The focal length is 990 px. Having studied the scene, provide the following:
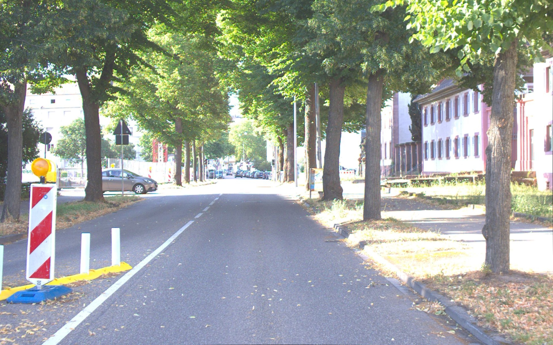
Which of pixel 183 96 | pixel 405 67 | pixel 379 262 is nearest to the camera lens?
pixel 379 262

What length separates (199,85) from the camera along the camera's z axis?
220ft

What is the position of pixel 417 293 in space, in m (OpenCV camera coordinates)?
(1.73, 1.50, 11.94)

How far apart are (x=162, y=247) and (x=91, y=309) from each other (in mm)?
8117

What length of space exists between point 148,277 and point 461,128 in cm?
6322

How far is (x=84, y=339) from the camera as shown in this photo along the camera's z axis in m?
8.59

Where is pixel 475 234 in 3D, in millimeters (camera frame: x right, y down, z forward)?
(3989, 1289, 19581)

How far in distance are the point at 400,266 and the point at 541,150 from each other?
42.9m

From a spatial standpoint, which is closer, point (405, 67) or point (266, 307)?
point (266, 307)

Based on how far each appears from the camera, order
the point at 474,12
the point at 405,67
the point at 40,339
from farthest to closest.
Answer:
the point at 405,67, the point at 474,12, the point at 40,339

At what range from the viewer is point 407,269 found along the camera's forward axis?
1375cm

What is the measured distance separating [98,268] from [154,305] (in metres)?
4.25

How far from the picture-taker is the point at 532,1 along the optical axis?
411 inches

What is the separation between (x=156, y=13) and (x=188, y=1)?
14.3 feet

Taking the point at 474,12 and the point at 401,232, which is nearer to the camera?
the point at 474,12

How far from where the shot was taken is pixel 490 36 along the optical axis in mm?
11665

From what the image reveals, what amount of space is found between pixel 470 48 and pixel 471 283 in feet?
9.05

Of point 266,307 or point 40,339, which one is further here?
point 266,307

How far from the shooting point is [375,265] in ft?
50.1

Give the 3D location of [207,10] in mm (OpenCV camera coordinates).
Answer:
(-2666, -6241, 39002)

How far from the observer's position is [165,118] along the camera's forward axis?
7442cm

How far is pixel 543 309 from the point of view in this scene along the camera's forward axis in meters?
9.64

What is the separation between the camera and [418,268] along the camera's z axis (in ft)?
42.9
